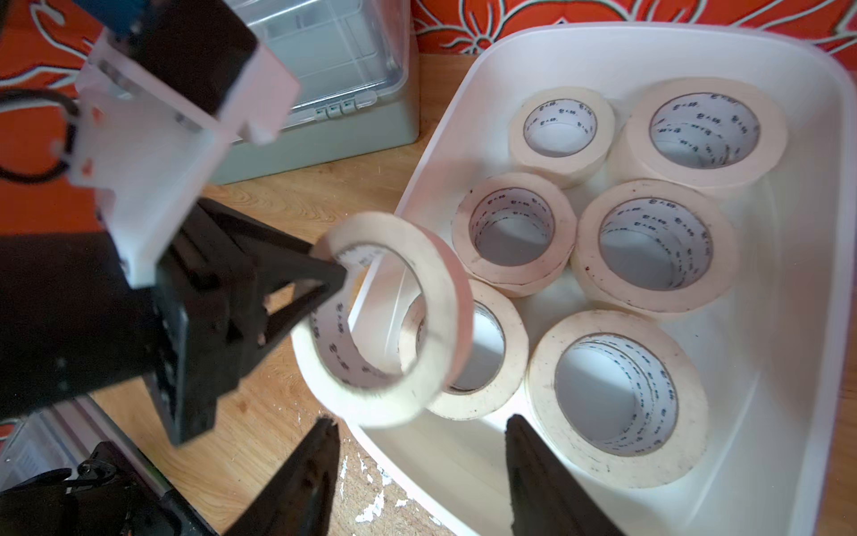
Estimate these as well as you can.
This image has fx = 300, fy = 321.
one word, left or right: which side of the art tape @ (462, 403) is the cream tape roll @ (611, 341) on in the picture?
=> Right
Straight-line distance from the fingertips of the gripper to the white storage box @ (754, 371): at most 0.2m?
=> No
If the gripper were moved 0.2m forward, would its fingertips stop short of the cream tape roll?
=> No
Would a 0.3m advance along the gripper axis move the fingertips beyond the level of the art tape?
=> Yes
